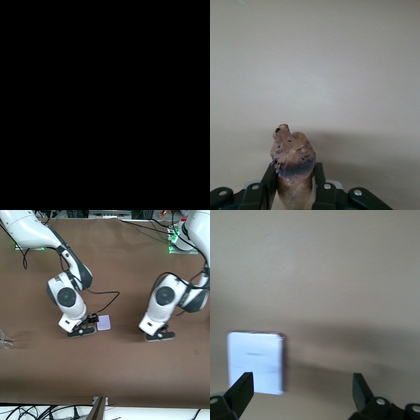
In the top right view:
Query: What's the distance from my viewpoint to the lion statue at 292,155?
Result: ~11.9 centimetres
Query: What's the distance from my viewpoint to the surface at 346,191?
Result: ~26.0 centimetres
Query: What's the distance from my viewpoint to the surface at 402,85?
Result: ~26.3 centimetres
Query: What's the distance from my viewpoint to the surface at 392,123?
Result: ~26.2 centimetres
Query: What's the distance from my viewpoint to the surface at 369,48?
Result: ~26.5 centimetres
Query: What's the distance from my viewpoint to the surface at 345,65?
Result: ~26.5 centimetres
